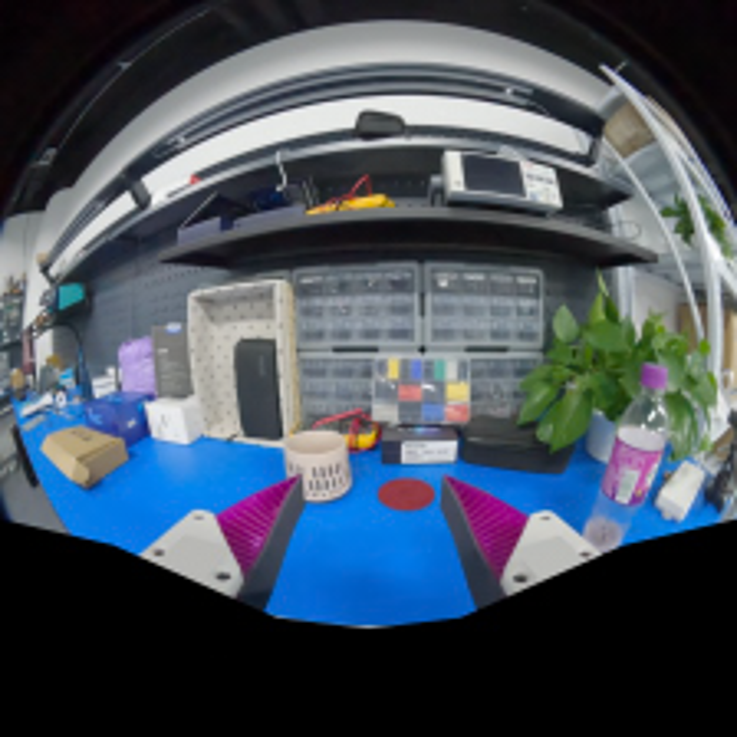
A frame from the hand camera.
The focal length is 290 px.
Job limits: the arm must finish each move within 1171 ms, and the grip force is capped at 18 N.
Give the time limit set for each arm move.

1171 ms

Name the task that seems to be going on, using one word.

Manipulation

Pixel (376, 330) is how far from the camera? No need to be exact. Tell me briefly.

The depth of pixel (376, 330) is 0.61 meters.

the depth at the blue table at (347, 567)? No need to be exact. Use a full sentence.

The distance from the camera to the blue table at (347, 567) comes out to 0.27 meters.

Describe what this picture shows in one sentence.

A gripper with two magenta-ribbed fingers reaches over a blue workbench holding a pale slotted cup, a dark red disc, a plastic bottle, a leafy plant and various boxes, with storage drawers and a shelf behind.

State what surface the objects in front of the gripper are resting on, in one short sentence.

They are resting on a bright blue tabletop.

